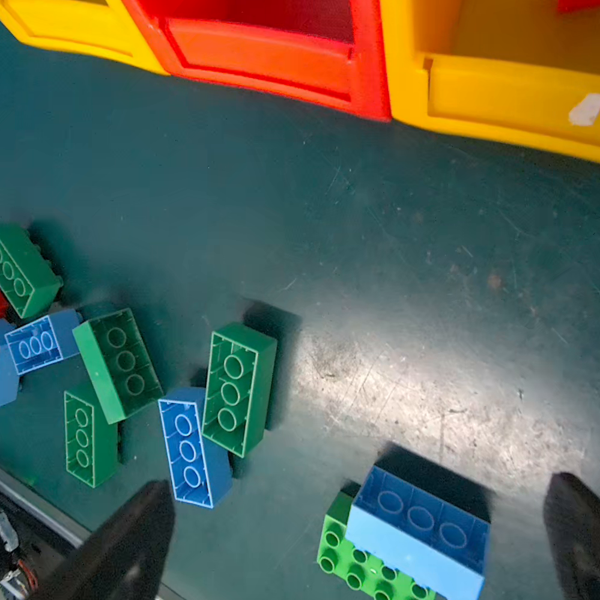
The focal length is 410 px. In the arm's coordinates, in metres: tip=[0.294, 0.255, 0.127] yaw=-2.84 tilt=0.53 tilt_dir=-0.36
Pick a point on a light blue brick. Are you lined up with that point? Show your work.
Light blue brick: pixel (427, 539)
Going straight down, the gripper lands at: (436, 351)
Offset right in the picture ≈ 0.003 m
Offset up in the picture ≈ -0.076 m
Picture right, in the arm's axes = (cos(yaw), sin(yaw)) = (cos(-2.84), sin(-2.84)) = (-0.955, -0.297)
Picture up, in the arm's axes = (-sin(yaw), cos(yaw)) = (0.297, -0.955)
Move = offset right * picture right + offset up * picture up = 0.003 * (-0.955, -0.297) + (-0.076) * (0.297, -0.955) = (-0.025, 0.072) m
New position = tip + move = (0.294, 0.255) + (-0.025, 0.072) = (0.269, 0.327) m
Length of the move = sqrt((-0.025)^2 + 0.072^2) = 0.076 m
Lined up (within 0.02 m)? 0.076 >= 0.02, so no
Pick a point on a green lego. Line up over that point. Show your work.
Green lego: pixel (351, 564)
Going straight down, the gripper lands at: (436, 351)
Offset right in the picture ≈ -0.039 m
Offset up in the picture ≈ -0.111 m
Picture right, in the arm's axes = (cos(yaw), sin(yaw)) = (cos(-2.84), sin(-2.84)) = (-0.955, -0.297)
Picture up, in the arm's axes = (-sin(yaw), cos(yaw)) = (0.297, -0.955)
Move = offset right * picture right + offset up * picture up = -0.039 * (-0.955, -0.297) + (-0.111) * (0.297, -0.955) = (0.004, 0.118) m
New position = tip + move = (0.294, 0.255) + (0.004, 0.118) = (0.298, 0.373) m
Length of the move = sqrt(0.004^2 + 0.118^2) = 0.118 m
Lined up before moving (within 0.02 m)? 0.118 >= 0.02, so no
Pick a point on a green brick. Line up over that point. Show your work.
Green brick: pixel (111, 344)
Going straight down, the gripper lands at: (436, 351)
Offset right in the picture ≈ -0.207 m
Offset up in the picture ≈ -0.017 m
Picture right, in the arm's axes = (cos(yaw), sin(yaw)) = (cos(-2.84), sin(-2.84)) = (-0.955, -0.297)
Picture up, in the arm's axes = (-sin(yaw), cos(yaw)) = (0.297, -0.955)
Move = offset right * picture right + offset up * picture up = -0.207 * (-0.955, -0.297) + (-0.017) * (0.297, -0.955) = (0.193, 0.078) m
New position = tip + move = (0.294, 0.255) + (0.193, 0.078) = (0.487, 0.333) m
Length of the move = sqrt(0.193^2 + 0.078^2) = 0.208 m
Lined up before moving (within 0.02 m)? 0.208 >= 0.02, so no
